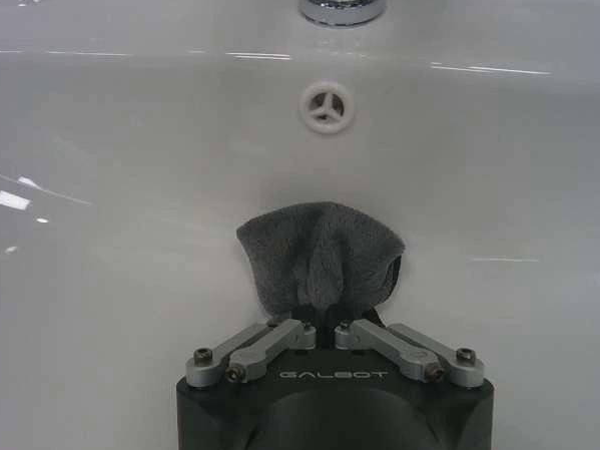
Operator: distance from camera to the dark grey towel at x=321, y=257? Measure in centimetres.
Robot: Relative to the camera, the dark grey towel at x=321, y=257 sits at a depth of 18.8 centimetres.
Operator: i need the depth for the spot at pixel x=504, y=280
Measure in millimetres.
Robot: From the lens, the spot at pixel x=504, y=280 is about 226 millimetres away.
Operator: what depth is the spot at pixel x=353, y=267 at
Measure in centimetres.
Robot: Seen from the camera, the spot at pixel x=353, y=267 lies at a depth of 19.3 centimetres.
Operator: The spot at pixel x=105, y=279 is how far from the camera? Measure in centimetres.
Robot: The estimated depth of the spot at pixel x=105, y=279 from the camera is 24.1 centimetres.
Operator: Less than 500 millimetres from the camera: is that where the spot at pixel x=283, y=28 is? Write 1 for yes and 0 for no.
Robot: 1
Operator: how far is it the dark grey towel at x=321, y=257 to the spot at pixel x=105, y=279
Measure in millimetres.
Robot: From the dark grey towel at x=321, y=257 to the spot at pixel x=105, y=279 it is 142 millimetres.
